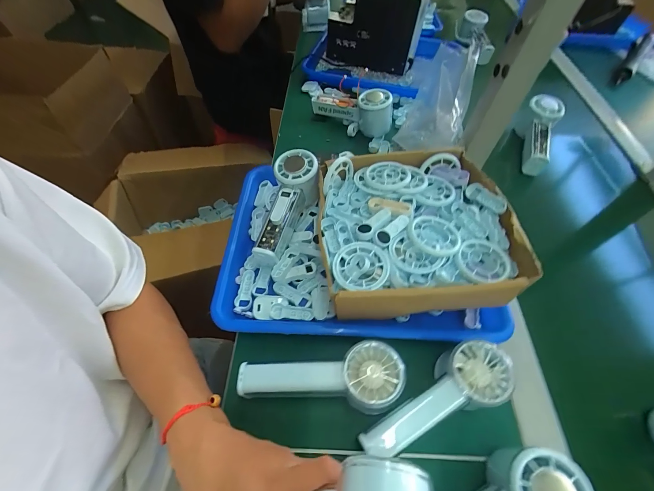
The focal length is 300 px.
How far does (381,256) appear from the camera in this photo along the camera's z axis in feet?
1.051

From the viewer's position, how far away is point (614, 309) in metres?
0.746

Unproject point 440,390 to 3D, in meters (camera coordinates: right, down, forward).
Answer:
(0.104, 0.132, 0.274)

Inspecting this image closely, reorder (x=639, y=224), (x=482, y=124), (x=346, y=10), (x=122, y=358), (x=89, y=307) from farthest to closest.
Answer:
(x=639, y=224)
(x=346, y=10)
(x=482, y=124)
(x=122, y=358)
(x=89, y=307)

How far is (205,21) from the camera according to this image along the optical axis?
622 millimetres

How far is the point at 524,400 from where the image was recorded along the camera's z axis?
0.327 metres

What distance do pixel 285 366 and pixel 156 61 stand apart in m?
1.358

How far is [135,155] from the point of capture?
0.788m

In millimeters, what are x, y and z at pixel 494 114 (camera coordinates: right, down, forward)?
(228, -178, 407)

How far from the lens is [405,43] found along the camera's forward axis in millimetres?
607

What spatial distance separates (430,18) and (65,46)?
1273 millimetres

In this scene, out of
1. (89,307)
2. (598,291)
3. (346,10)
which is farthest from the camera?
(598,291)

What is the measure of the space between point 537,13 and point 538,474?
0.415 meters

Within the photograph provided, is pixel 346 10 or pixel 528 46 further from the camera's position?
pixel 346 10

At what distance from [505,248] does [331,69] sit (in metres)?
0.560

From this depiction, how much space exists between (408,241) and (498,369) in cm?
14.6

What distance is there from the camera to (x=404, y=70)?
64.8cm

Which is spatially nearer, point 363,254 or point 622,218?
point 363,254

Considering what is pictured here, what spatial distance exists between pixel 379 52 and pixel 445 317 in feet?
1.853

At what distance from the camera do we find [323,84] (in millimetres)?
621

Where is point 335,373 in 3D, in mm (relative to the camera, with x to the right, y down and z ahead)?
(8, 120, 280)

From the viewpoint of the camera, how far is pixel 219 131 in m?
0.990

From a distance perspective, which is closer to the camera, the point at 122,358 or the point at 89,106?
the point at 122,358
